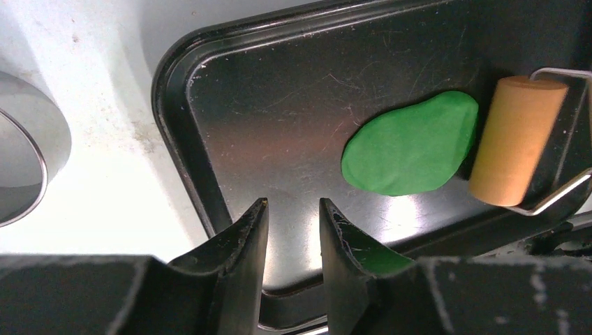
(1) Could you check if the spot at pixel (125, 75) is closer to the camera than 37 cm? Answer yes or no.
Solution: Yes
(2) Could you estimate how far the spot at pixel (15, 96) is from the camera? A rough figure will do.
Solution: 14 cm
(3) Estimate the distance between the camera and the spot at pixel (415, 219). A rough figure will do.
Solution: 27 cm
(4) How far off is the spot at pixel (19, 158) from whoever took this picture? A rough figure will do.
Solution: 16 cm
(5) So how far away from us is the spot at pixel (463, 251) in this picture? A rough figure will do.
Solution: 30 cm
(6) what is distance of the spot at pixel (398, 236) to the camera
A rough figure will do.
Solution: 28 cm
(7) Estimate the distance between the camera and the spot at pixel (522, 236). A rough figure will do.
Solution: 30 cm
